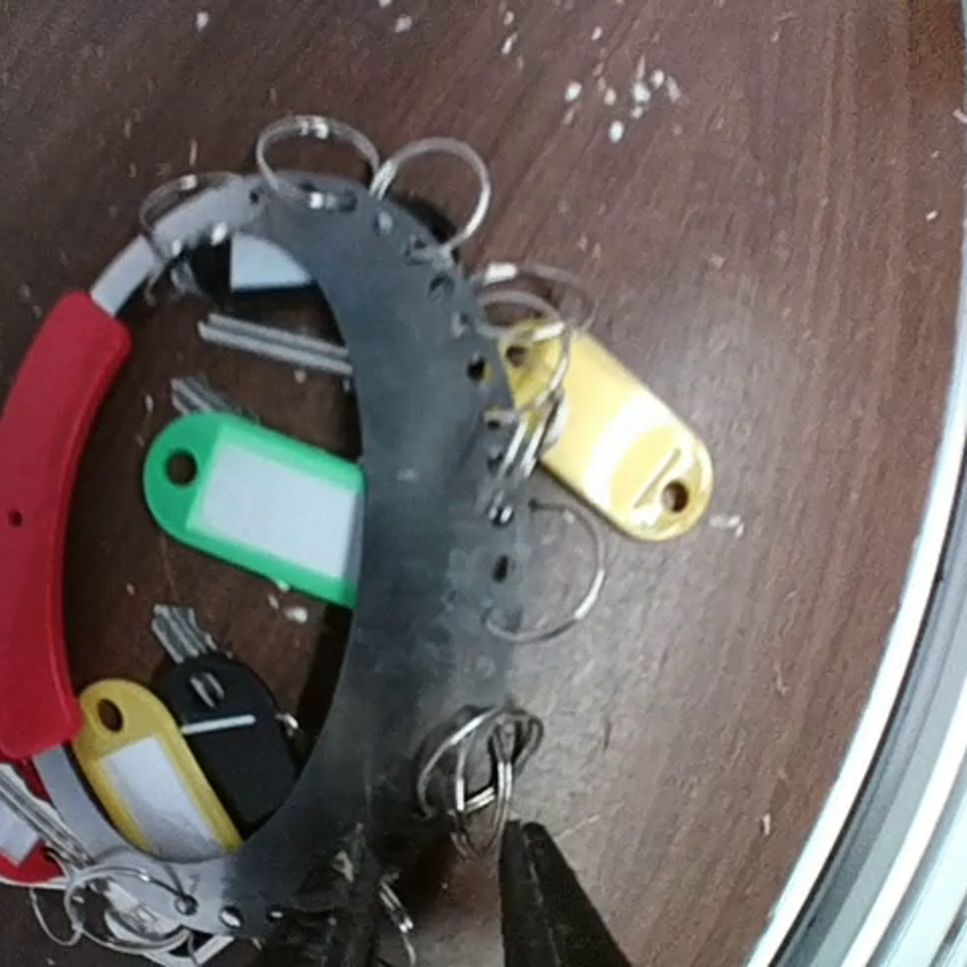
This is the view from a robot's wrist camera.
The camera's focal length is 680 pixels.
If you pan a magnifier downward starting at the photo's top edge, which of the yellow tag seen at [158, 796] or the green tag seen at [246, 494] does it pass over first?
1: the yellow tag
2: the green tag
2
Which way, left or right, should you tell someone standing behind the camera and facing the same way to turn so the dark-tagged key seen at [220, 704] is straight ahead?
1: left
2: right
1
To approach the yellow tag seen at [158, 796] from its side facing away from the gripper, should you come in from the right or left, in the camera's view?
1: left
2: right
1
